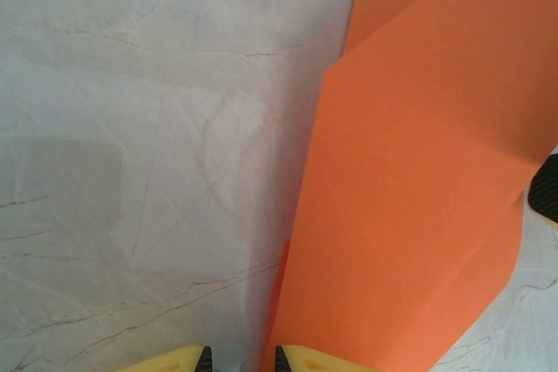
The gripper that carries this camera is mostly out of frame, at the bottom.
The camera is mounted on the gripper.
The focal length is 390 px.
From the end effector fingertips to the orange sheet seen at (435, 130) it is 3.0 inches.
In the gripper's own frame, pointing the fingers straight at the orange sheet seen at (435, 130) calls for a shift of 2.0 inches to the right and 2.0 inches up.
